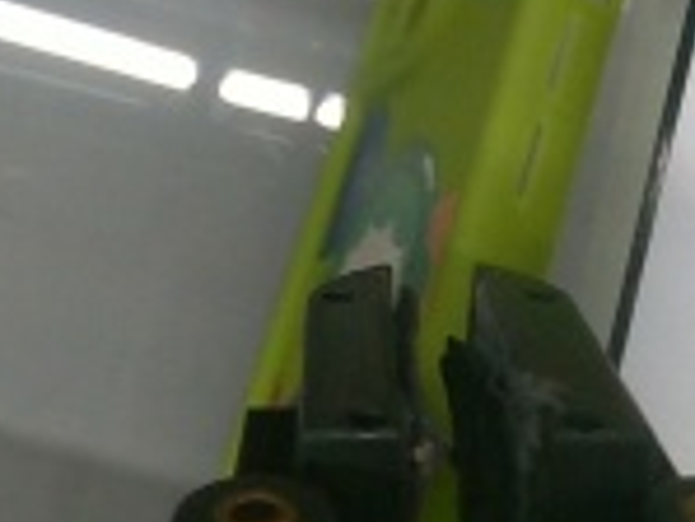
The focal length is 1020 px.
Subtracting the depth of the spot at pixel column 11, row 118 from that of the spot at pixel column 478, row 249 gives -0.09 m.
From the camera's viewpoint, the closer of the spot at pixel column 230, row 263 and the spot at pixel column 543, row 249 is the spot at pixel column 543, row 249.
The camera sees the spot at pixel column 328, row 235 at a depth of 0.19 m.
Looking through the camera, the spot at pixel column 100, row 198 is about 0.20 m away.
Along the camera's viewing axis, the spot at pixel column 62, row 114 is 0.20 m out.
